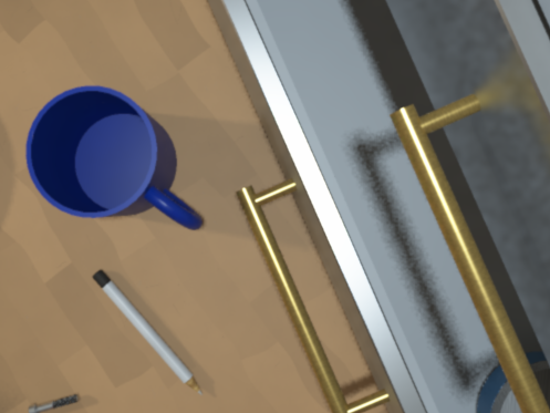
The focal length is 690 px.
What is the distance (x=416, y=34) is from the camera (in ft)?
1.103

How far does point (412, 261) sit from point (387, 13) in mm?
174

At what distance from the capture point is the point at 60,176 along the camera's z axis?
0.448 meters

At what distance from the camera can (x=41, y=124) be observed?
40.1 cm

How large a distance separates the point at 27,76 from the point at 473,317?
362 mm

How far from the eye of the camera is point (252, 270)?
50.2cm

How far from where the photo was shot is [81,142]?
495mm

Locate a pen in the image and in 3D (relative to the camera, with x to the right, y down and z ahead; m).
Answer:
(145,329), at (-0.092, 0.088, 0.491)

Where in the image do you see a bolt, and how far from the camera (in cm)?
(52, 405), 49.0 cm

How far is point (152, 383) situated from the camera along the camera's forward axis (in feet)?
1.641

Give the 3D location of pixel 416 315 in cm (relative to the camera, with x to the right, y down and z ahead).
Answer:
(9.8, 7.5, 49.1)

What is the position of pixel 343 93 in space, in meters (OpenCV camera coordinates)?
(0.048, -0.079, 0.490)

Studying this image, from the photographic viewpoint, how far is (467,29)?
27.6 cm

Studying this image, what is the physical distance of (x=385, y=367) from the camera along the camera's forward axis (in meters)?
0.374
